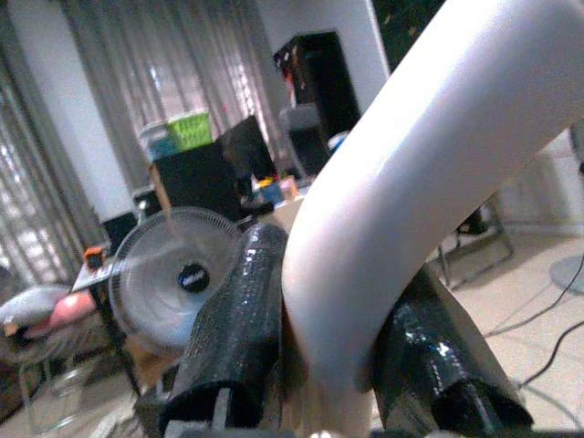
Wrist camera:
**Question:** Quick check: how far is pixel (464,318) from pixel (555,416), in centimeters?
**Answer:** About 110.4cm

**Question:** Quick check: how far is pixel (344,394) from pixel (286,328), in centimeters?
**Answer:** About 1.6cm

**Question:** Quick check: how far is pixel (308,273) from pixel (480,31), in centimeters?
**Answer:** About 4.6cm

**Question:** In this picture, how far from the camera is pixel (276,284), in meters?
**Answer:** About 0.064m

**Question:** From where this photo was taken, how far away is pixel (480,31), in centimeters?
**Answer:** About 5.5cm

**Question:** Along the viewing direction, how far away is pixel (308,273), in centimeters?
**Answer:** About 6.2cm

